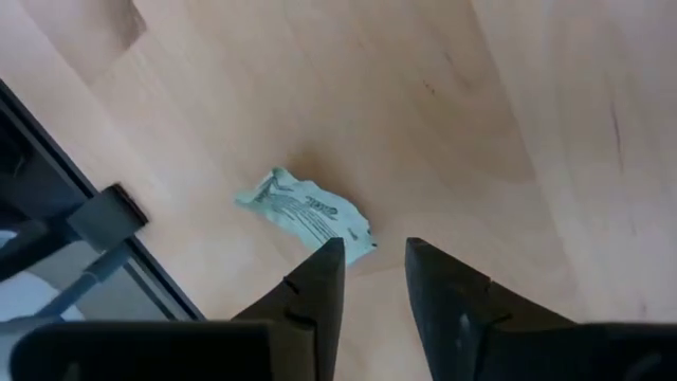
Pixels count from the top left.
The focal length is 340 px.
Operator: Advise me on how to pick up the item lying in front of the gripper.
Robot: Pinch it gently by its raised, crumpled part, since it looks thin and light.
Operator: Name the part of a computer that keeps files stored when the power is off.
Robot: The storage drive, such as an SSD
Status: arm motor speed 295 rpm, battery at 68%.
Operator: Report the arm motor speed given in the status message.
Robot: The arm motor speed is 295 rpm.
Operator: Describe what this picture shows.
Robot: A small, crumpled, pale green piece of paper or packet with dark printing lies on a light wooden surface in front of two black gripper fingers, with a dark-framed object at the left edge.
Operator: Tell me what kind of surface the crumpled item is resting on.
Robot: A light wooden surface
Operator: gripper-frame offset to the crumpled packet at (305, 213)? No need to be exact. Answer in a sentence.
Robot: The move that takes the tool tip to the crumpled packet at (305, 213), in its own frame, is 2 cm left, 0 cm up and 3 cm forward.
